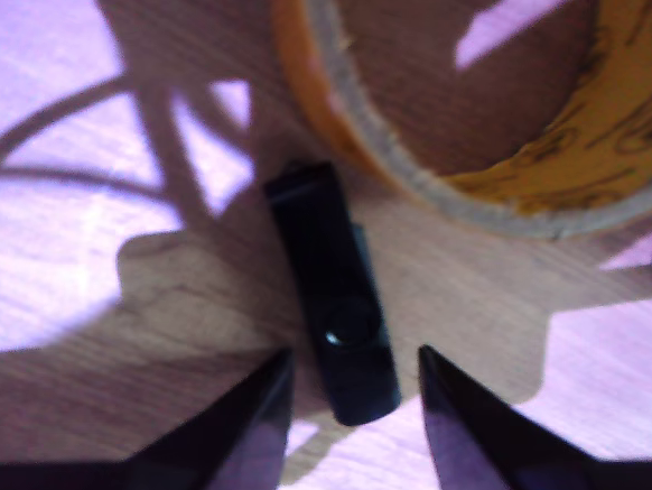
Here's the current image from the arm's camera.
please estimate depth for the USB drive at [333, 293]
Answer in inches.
about 4.8 in
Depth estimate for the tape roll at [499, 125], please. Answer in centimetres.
about 13.0 cm
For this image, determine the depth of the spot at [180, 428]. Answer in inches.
about 3.6 in
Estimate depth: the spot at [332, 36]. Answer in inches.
about 2.8 in
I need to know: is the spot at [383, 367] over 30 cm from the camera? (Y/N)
N
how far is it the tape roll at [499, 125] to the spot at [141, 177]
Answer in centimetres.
about 8.9 cm
